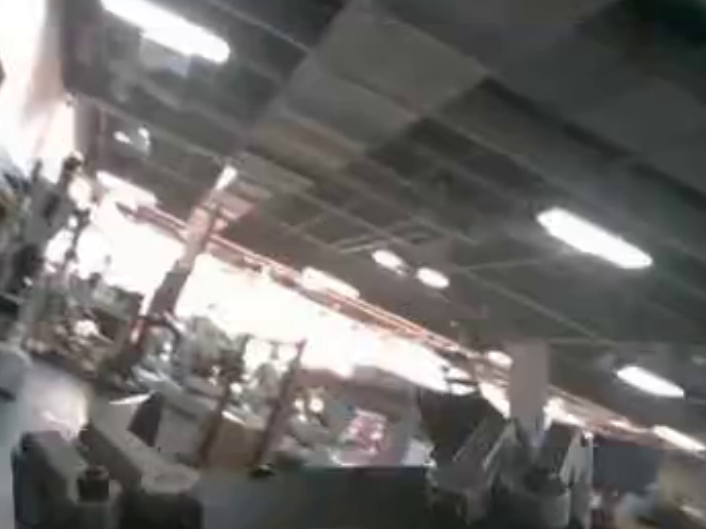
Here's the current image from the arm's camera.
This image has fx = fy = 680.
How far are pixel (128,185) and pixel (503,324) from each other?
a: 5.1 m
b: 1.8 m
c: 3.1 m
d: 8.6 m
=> a
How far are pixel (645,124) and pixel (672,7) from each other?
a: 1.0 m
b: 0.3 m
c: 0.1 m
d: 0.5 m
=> a
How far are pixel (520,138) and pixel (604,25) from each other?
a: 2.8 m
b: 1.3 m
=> b
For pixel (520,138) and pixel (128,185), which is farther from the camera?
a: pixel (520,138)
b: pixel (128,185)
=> b
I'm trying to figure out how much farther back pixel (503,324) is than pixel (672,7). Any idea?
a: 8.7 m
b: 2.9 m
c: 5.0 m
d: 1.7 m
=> c
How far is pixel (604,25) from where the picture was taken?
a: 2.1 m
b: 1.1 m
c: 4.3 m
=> c
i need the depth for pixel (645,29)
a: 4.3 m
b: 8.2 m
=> a
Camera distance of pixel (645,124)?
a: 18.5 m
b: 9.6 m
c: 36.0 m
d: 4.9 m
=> d
